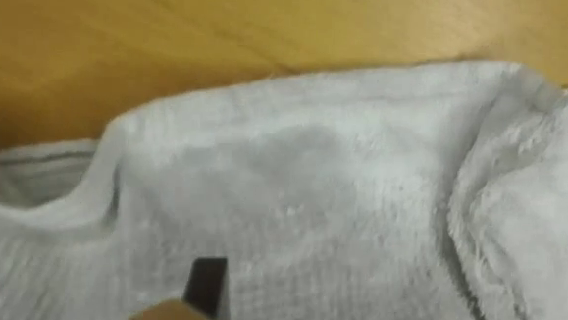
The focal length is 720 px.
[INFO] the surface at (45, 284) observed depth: 24 centimetres
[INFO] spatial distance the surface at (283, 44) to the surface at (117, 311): 11 centimetres
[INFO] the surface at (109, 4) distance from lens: 25 centimetres
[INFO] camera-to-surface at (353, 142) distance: 27 centimetres
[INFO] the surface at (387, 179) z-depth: 27 centimetres
